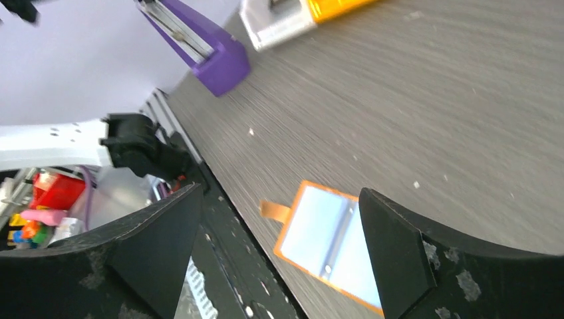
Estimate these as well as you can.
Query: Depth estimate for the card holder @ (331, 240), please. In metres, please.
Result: The card holder @ (331, 240) sits about 0.331 metres away.
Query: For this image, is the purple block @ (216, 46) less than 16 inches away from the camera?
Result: No.
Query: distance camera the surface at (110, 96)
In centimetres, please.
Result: I'd estimate 71.1 centimetres.
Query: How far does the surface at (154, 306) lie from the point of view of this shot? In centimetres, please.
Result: The surface at (154, 306) sits about 9.8 centimetres away.
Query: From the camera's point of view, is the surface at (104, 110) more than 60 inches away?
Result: No.
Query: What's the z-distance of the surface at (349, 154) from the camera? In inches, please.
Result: About 14.5 inches.
